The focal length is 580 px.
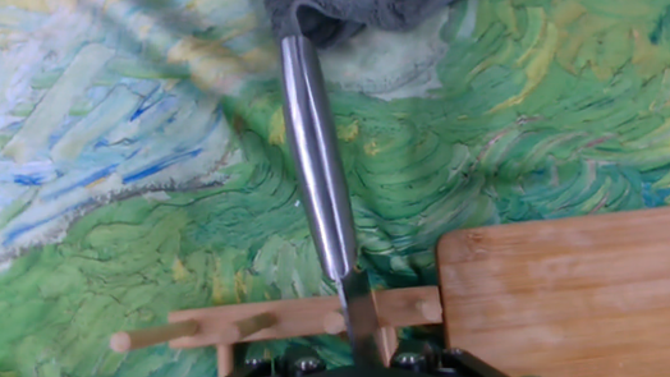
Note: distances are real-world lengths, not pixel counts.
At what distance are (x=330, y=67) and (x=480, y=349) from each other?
0.642 ft

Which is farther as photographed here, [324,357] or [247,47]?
[247,47]

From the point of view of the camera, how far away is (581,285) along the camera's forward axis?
0.33 metres

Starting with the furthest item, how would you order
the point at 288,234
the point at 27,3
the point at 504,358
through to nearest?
the point at 27,3 → the point at 288,234 → the point at 504,358

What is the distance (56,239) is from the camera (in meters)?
0.37

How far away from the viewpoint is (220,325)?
33.6 cm

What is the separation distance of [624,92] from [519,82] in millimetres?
67

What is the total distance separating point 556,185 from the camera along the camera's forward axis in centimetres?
35.0

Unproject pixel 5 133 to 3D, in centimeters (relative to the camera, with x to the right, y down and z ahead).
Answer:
(-20.8, -3.5, 37.9)

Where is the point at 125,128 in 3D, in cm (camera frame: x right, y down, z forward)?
(-13.2, -3.8, 37.5)

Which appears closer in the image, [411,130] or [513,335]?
[513,335]

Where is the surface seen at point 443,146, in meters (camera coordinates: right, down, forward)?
(0.067, -0.026, 0.356)

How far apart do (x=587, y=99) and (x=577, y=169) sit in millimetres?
46

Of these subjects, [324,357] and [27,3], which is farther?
[27,3]

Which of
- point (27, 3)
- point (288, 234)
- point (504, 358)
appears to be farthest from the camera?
point (27, 3)

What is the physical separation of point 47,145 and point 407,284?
242 millimetres

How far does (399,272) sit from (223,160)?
0.13m

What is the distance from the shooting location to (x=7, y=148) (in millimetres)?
377

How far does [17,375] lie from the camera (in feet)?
1.16

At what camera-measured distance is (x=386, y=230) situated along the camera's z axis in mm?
353

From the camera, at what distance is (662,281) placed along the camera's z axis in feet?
1.06

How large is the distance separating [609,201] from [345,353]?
18.5cm

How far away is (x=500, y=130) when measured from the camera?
35.3cm
